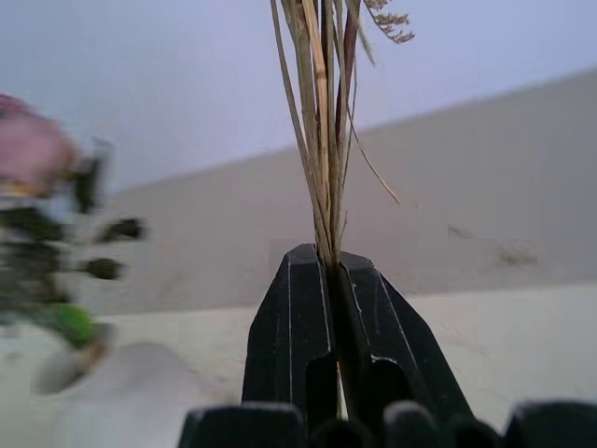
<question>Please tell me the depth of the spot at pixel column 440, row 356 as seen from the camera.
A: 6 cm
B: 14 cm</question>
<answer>A</answer>
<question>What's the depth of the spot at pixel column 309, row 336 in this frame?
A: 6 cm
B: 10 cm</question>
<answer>A</answer>
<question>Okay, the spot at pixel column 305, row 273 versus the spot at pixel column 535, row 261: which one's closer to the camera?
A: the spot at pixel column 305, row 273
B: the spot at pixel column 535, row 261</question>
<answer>A</answer>
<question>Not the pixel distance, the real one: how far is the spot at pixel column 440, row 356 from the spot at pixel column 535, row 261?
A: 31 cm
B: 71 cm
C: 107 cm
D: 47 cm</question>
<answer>A</answer>
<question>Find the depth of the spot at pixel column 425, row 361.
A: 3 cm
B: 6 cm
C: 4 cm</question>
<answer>B</answer>
